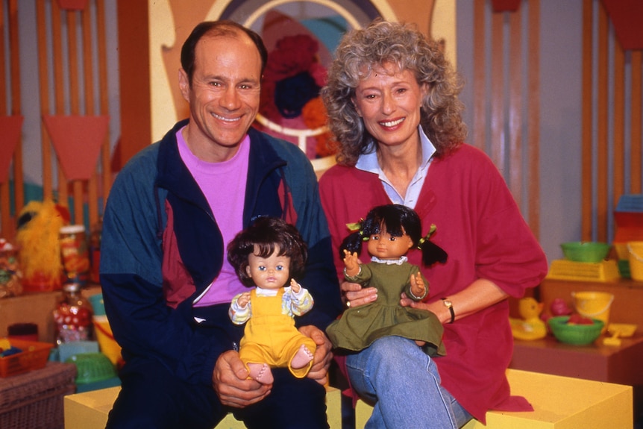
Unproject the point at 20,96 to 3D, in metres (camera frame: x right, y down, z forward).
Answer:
(-1.62, -0.63, 3.88)

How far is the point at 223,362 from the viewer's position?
182cm

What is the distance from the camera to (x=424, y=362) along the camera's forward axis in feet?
5.89

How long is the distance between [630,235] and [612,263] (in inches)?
11.0

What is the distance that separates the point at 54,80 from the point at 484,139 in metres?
2.73

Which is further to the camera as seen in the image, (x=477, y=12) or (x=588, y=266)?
(x=477, y=12)

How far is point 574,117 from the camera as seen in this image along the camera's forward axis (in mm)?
4871

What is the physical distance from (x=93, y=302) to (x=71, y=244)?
0.36 metres

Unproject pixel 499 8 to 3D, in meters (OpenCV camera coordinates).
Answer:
(1.18, -1.36, 4.78)

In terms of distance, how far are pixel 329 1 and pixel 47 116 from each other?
5.39 ft

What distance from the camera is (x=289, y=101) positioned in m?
3.32

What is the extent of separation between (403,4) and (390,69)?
1570 mm

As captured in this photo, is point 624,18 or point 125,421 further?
point 624,18

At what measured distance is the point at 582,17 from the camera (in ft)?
15.6

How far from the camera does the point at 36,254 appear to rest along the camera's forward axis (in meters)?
3.49

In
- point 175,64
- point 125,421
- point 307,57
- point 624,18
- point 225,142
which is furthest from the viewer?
point 624,18

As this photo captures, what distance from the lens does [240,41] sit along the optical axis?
205 centimetres

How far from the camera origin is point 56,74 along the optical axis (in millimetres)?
3951

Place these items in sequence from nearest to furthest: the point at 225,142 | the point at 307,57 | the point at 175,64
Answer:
the point at 225,142
the point at 175,64
the point at 307,57

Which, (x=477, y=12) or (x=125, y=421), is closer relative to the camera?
(x=125, y=421)

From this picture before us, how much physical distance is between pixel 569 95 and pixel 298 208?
332cm

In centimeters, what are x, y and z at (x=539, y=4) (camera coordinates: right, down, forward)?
(143, -138, 474)

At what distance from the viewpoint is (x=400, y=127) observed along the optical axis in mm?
2113
